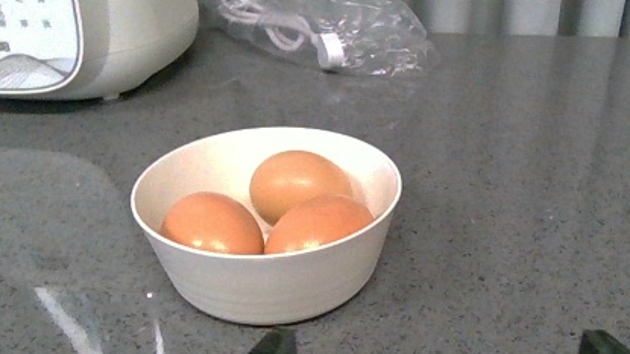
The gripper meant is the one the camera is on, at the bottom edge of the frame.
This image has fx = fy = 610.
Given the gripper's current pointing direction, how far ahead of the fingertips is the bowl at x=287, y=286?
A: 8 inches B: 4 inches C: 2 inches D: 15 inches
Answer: B
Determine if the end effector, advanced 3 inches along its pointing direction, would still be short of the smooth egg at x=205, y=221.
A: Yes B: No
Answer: A
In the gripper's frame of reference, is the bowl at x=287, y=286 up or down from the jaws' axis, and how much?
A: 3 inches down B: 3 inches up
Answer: A
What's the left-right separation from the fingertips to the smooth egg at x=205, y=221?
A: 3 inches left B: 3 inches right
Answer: A
